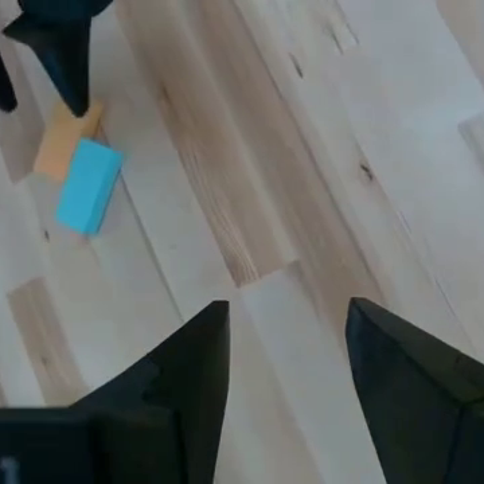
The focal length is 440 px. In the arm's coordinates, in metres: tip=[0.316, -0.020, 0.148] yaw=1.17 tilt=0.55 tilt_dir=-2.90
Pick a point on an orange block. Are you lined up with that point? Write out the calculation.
Orange block: at (70, 128)
Spot straight below the gripper: (356, 296)
Error right in the image ~ -0.188 m
Error up in the image ~ 0.113 m
Image right, in the arm's axes = (cos(yaw), sin(yaw)) = (cos(1.17), sin(1.17)) = (0.390, 0.921)
Image up, in the arm's axes = (-sin(yaw), cos(yaw)) = (-0.921, 0.390)
Move = error right * image right + error up * image up = -0.188 * (0.390, 0.921) + 0.113 * (-0.921, 0.390) = (-0.177, -0.129) m
Target = tip + move = (0.316, -0.020) + (-0.177, -0.129) = (0.139, -0.149) m
Length of the move = sqrt((-0.177)**2 + (-0.129)**2) = 0.219 m
Lined up (within 0.02 m)? 0.219 >= 0.02, so no
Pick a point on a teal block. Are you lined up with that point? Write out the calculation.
Teal block: at (97, 162)
Spot straight below the gripper: (356, 296)
Error right in the image ~ -0.167 m
Error up in the image ~ 0.088 m
Image right, in the arm's axes = (cos(yaw), sin(yaw)) = (cos(1.17), sin(1.17)) = (0.390, 0.921)
Image up, in the arm's axes = (-sin(yaw), cos(yaw)) = (-0.921, 0.390)
Move = error right * image right + error up * image up = -0.167 * (0.390, 0.921) + 0.088 * (-0.921, 0.390) = (-0.146, -0.119) m
Target = tip + move = (0.316, -0.020) + (-0.146, -0.119) = (0.170, -0.139) m
Length of the move = sqrt((-0.146)**2 + (-0.119)**2) = 0.188 m
Lined up (within 0.02 m)? 0.188 >= 0.02, so no
